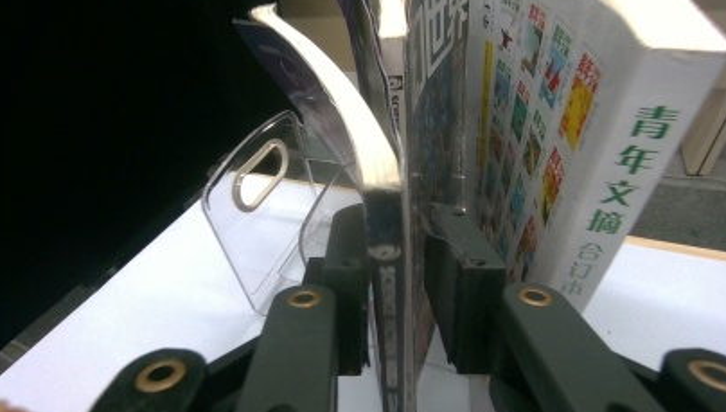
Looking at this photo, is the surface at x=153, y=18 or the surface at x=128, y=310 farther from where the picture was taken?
The surface at x=153, y=18
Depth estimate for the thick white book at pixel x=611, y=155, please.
Approx. 10.7 centimetres
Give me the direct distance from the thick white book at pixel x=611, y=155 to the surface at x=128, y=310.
Approx. 44.1 centimetres
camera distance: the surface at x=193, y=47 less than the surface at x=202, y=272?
Nope
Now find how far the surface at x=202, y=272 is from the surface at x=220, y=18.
Approx. 112.6 centimetres
